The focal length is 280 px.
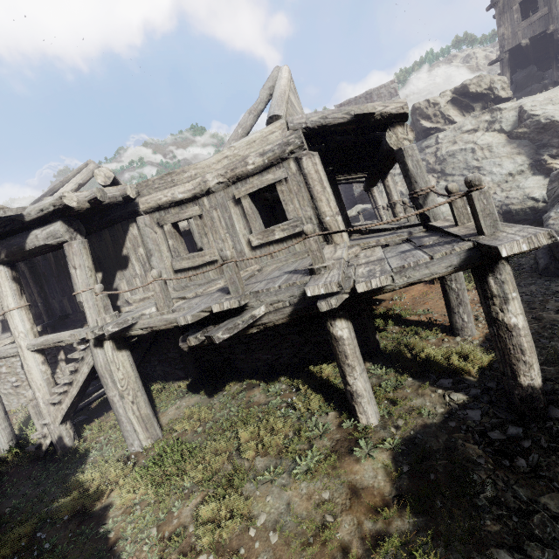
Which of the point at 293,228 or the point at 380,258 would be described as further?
the point at 293,228

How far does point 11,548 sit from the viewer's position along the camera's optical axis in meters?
4.42

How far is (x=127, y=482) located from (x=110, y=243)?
19.6 feet

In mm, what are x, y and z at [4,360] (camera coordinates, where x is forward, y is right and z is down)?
(10266, -10089, 2967)

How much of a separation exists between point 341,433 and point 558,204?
7.95 metres

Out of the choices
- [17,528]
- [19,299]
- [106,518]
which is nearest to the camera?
[106,518]

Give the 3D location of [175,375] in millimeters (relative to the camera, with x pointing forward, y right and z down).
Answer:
(8180, -3055, 2799)

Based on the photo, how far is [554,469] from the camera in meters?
3.12

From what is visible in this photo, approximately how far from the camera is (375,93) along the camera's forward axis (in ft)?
90.2

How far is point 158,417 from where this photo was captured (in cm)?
691

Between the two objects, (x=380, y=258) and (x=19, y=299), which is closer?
(x=380, y=258)

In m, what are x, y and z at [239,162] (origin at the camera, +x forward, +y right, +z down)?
(6.54, -0.93, -2.73)

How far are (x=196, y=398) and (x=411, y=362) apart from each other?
5.33m

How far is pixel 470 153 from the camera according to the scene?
13375mm

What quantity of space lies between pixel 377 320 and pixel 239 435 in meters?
4.61

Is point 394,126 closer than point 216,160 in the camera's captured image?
Yes

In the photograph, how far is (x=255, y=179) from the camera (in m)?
6.46

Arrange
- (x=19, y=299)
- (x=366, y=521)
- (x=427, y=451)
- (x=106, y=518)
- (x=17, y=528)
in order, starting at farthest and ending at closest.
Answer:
(x=19, y=299) > (x=17, y=528) > (x=106, y=518) > (x=427, y=451) > (x=366, y=521)

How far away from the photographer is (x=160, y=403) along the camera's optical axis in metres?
7.67

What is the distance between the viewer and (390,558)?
9.36 ft

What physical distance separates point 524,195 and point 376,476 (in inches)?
514

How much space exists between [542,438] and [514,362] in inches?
34.8

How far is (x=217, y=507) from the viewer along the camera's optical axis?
3953 mm
